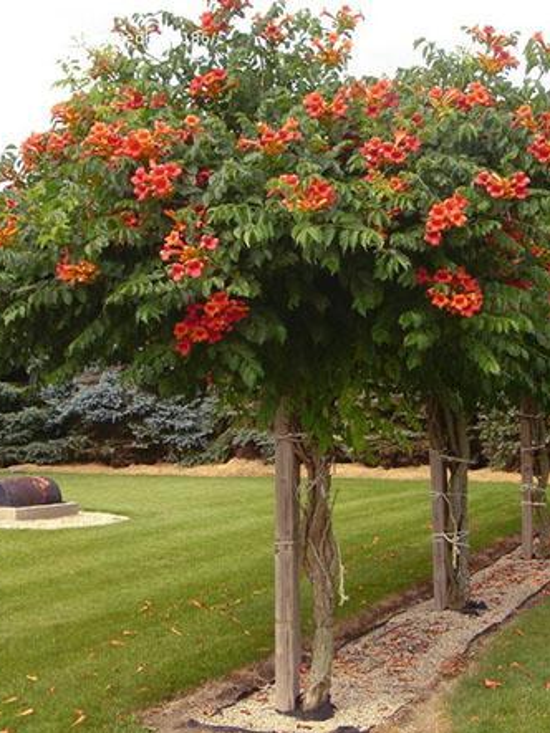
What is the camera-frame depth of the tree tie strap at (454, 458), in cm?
761.3
